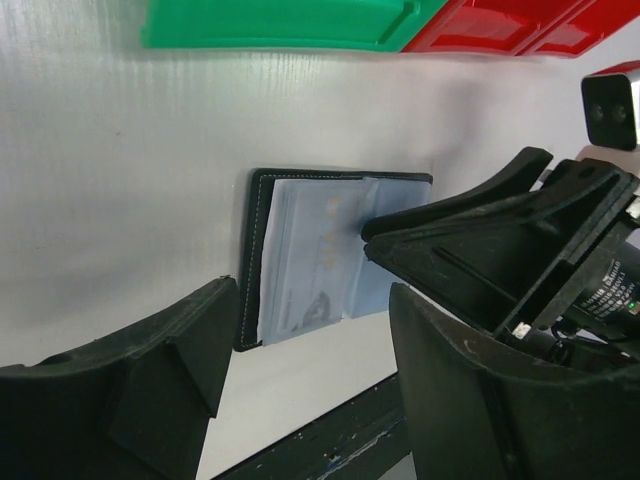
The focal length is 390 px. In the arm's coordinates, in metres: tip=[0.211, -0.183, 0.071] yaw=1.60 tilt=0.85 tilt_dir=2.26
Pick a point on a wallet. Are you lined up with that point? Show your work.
Wallet: at (303, 245)
Where the gripper would land if it went straight down: (222, 238)
Gap right in the picture ≈ 0.047 m
Gap up in the picture ≈ -0.014 m
Picture right, in the arm's axes = (cos(yaw), sin(yaw)) = (cos(1.60), sin(1.60)) = (-0.029, 1.000)
Picture up, in the arm's axes = (-sin(yaw), cos(yaw)) = (-1.000, -0.029)
Move = gap right × picture right + gap up × picture up = 0.047 × (-0.029, 1.000) + (-0.014) × (-1.000, -0.029) = (0.013, 0.047) m
New position = tip + move = (0.211, -0.183) + (0.013, 0.047) = (0.224, -0.136) m
Distance to move = √(0.013² + 0.047²) = 0.049 m
Lined up (within 0.02 m)? 0.049 ≥ 0.02, so no
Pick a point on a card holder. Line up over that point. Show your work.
Card holder: at (263, 179)
Where the gripper would land if it went straight down: (222, 238)
Gap right in the picture ≈ 0.023 m
Gap up in the picture ≈ 0.027 m
Picture right, in the arm's axes = (cos(yaw), sin(yaw)) = (cos(1.60), sin(1.60)) = (-0.029, 1.000)
Picture up, in the arm's axes = (-sin(yaw), cos(yaw)) = (-1.000, -0.029)
Move = gap right × picture right + gap up × picture up = 0.023 × (-0.029, 1.000) + 0.027 × (-1.000, -0.029) = (-0.028, 0.022) m
New position = tip + move = (0.211, -0.183) + (-0.028, 0.022) = (0.183, -0.161) m
Distance to move = √((-0.028)² + 0.022²) = 0.036 m
Lined up before the move (within 0.02 m)? 0.036 ≥ 0.02, so no
